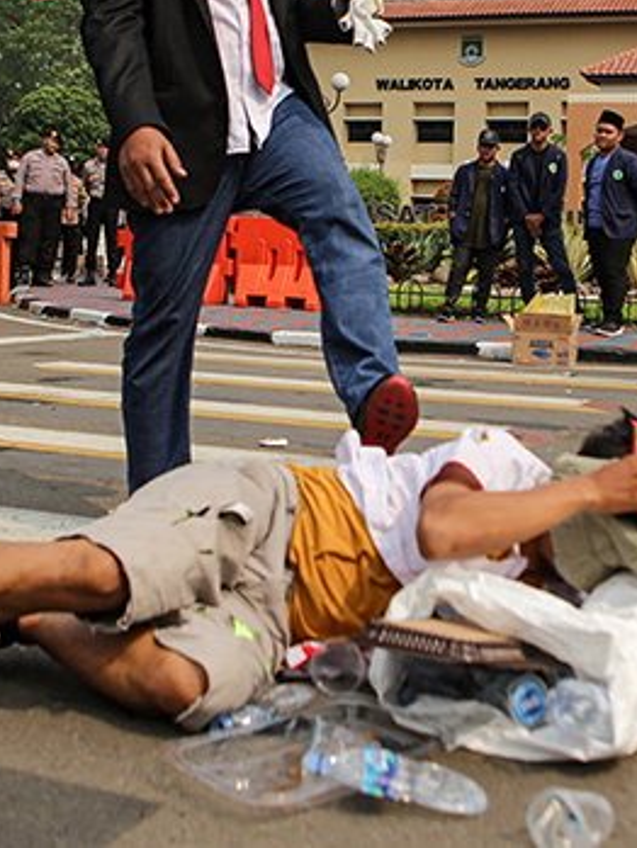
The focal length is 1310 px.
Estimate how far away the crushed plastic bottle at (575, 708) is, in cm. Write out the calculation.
Opposite edges: (548, 708), (610, 708)
Physical size ≈ 12.2 cm
Size in pixels = 610 − 548 = 62 px
Distance from the camera = focal length × physical size / size in pixels = 1310 × 12.2 / 62 = 257.8 cm
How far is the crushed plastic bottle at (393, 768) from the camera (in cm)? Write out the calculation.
Opposite edges: (309, 746), (488, 805)
Physical size ≈ 35.9 cm
Size in pixels = √((488 − 309)² + (805 − 746)²) = 188 px
Distance from the camera = focal length × physical size / size in pixels = 1310 × 35.9 / 188 = 250.2 cm
